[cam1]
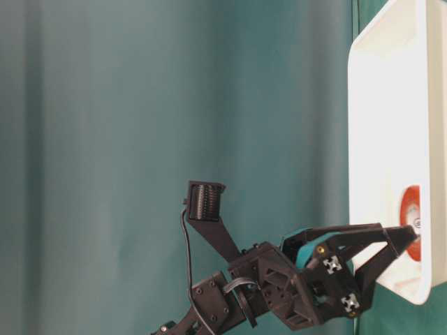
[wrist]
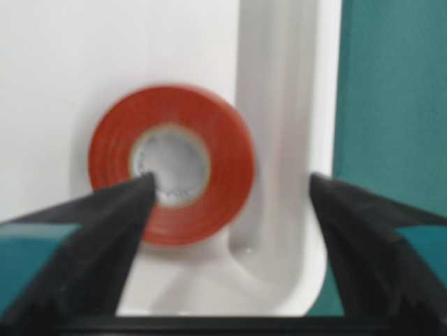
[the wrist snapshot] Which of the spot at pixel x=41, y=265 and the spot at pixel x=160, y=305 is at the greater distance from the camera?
spot at pixel x=160, y=305
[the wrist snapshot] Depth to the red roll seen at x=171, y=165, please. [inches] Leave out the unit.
8.3
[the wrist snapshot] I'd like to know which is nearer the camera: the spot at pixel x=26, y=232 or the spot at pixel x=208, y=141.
spot at pixel x=26, y=232
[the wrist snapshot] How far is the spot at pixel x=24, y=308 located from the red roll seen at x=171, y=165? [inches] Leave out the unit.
5.1
